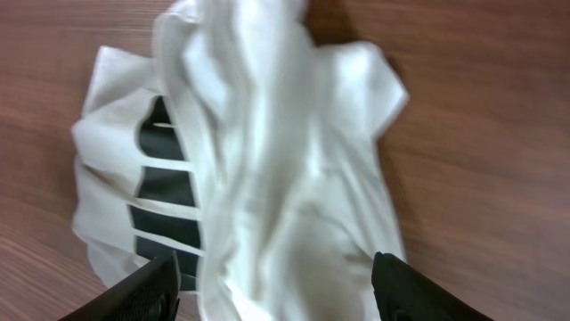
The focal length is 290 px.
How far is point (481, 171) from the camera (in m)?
0.169
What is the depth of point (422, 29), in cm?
17.4
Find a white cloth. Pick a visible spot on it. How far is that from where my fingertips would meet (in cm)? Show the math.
Where the fingertips would meet: pixel (281, 265), depth ≈ 9.5 cm
White cloth: pixel (283, 106), depth ≈ 15.9 cm
Ahead = object depth - fingertip depth = 15.9 - 9.5 = 6.4 cm
Right of the fingertips ≈ 0.1 cm
Down from the fingertips ≈ -6.4 cm
Straight-line distance = sqrt(ahead^2 + right^2 + down^2) = sqrt(6.4^2 + 0.1^2 + (-6.4)^2) = 9.1 cm
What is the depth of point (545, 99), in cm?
15.7
